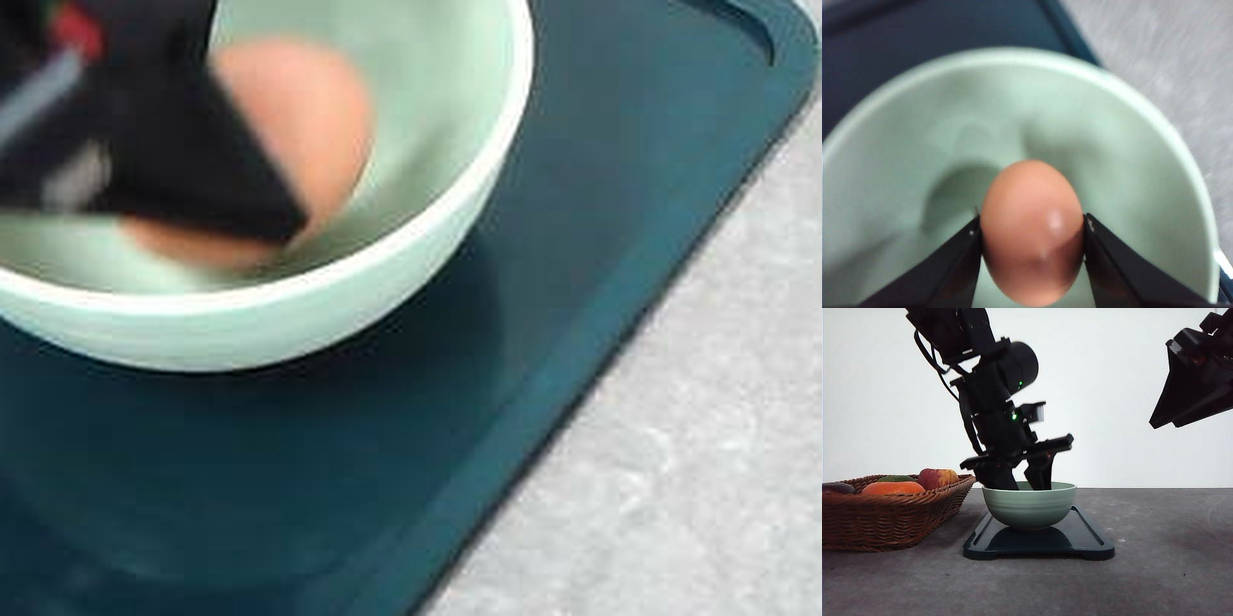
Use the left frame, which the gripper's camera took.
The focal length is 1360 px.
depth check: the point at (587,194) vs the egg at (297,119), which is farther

The point at (587,194)

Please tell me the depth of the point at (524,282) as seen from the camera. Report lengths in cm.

31.3 centimeters

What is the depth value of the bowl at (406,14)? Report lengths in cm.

30.7 centimeters

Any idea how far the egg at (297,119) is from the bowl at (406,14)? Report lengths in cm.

4.7 centimeters

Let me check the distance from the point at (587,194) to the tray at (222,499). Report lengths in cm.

11.4 centimeters

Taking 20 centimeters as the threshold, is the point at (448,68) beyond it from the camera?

Yep

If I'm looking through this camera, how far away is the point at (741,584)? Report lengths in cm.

27.4 centimeters

